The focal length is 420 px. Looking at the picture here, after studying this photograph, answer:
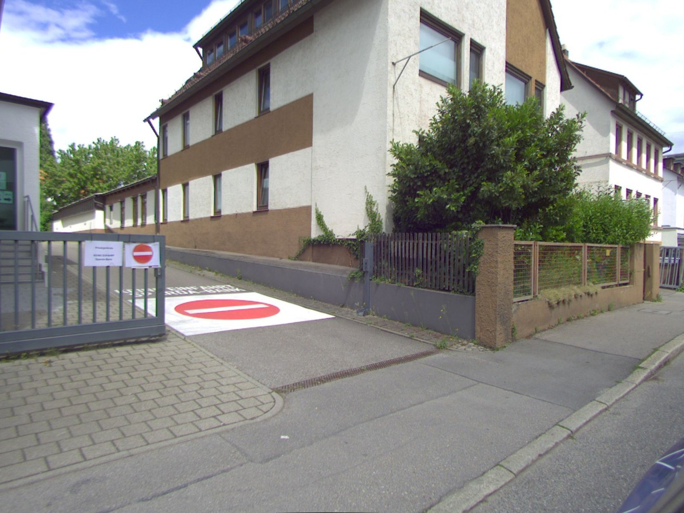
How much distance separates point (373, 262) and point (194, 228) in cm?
1054

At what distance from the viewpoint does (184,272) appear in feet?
42.2

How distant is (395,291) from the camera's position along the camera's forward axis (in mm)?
7834

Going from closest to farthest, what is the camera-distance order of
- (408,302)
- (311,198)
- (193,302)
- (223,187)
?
1. (408,302)
2. (193,302)
3. (311,198)
4. (223,187)

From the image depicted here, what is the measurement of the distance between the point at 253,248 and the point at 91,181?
33.2 metres

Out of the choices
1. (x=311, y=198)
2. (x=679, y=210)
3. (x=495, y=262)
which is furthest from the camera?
(x=679, y=210)

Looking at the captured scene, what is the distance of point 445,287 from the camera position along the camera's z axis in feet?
24.0

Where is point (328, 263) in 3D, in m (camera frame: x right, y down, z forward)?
(-0.33, 0.17, 10.19)

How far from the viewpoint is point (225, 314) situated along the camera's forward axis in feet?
24.6

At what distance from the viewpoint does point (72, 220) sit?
3192 centimetres

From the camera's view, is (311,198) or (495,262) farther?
(311,198)

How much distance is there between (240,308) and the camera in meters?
8.07

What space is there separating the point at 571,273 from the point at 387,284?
409 centimetres

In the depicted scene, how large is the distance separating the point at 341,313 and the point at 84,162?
41.4 metres

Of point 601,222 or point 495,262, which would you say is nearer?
point 495,262

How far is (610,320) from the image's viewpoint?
8.25 m

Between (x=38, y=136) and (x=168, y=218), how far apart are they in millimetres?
7886

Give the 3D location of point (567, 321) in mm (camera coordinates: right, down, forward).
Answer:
(4105, 1142, 7889)

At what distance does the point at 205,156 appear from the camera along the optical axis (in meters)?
15.8

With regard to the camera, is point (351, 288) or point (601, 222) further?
point (601, 222)

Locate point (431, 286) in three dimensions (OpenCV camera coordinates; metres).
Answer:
(1.56, 0.50, 7.46)

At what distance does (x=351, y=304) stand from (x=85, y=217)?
88.6 ft

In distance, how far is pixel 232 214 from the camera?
46.6 ft
